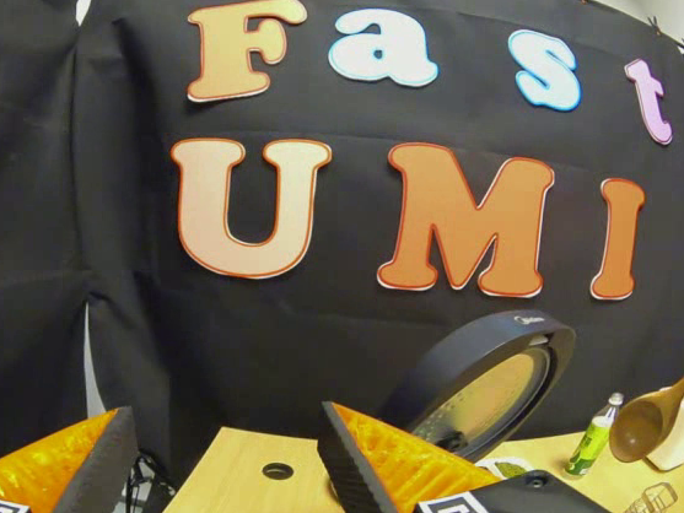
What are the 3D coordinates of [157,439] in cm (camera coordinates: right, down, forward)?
(-48.6, 61.3, 92.2)

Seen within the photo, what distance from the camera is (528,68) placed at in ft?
2.353

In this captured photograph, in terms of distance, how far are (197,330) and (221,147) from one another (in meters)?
0.471

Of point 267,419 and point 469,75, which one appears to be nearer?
point 469,75

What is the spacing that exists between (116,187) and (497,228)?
0.851 m

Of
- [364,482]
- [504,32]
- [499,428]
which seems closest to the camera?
[364,482]

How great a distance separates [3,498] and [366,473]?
0.341ft

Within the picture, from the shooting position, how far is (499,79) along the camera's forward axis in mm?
725

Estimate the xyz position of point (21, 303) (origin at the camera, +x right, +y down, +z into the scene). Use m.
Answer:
(-0.583, 0.109, 0.544)

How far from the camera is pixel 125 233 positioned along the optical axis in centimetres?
82.5

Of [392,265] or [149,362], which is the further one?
[149,362]

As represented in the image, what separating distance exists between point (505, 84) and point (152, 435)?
133.6cm

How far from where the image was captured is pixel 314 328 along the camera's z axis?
0.790 metres

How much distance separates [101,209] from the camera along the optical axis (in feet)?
2.576

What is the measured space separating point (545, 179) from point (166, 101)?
33.27 inches

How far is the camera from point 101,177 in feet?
2.546

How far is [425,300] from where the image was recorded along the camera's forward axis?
76.3cm

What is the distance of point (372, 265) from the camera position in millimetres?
764

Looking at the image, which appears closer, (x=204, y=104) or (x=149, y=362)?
(x=204, y=104)

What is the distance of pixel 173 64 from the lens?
748mm

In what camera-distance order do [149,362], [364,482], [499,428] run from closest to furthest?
[364,482] < [499,428] < [149,362]

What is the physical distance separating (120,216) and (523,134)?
3.057 ft

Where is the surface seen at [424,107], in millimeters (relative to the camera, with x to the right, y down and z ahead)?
(186, -336, 743)
